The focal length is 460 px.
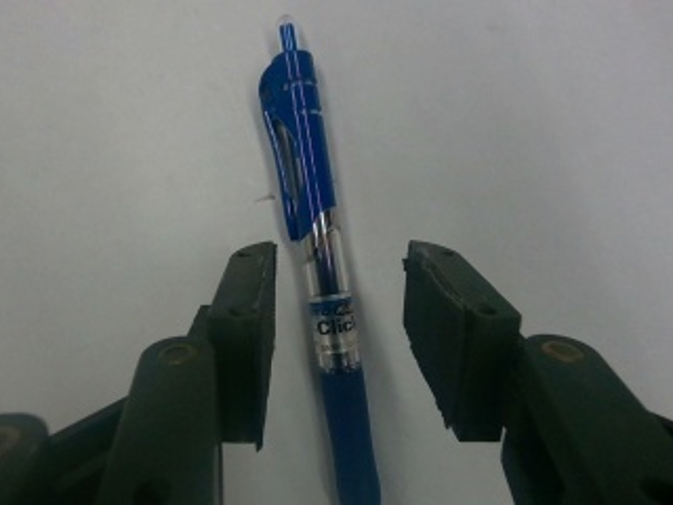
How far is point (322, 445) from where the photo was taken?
128 mm

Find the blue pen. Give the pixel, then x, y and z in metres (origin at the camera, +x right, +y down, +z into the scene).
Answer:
[318, 261], at (-0.004, 0.002, 0.102)

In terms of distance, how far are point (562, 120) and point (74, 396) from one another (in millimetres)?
158

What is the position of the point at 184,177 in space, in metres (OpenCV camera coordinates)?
(-0.043, -0.021, 0.126)

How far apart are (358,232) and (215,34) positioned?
69 mm

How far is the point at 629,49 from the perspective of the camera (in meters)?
0.135

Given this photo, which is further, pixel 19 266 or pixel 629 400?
pixel 19 266

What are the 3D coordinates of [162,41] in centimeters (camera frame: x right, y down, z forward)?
(-4.9, -6.0, 12.5)

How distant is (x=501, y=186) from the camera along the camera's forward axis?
0.434ft

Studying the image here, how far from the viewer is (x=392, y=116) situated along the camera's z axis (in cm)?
13.0

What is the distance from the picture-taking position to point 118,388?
0.407 ft

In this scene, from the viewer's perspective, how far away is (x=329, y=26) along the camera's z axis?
0.129 metres

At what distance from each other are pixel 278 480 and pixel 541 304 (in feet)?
0.292

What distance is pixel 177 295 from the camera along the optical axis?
125mm

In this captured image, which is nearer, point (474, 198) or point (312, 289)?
point (312, 289)

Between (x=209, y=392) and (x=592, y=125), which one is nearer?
(x=209, y=392)

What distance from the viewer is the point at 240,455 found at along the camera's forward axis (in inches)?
4.97

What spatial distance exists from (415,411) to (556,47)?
0.110 metres
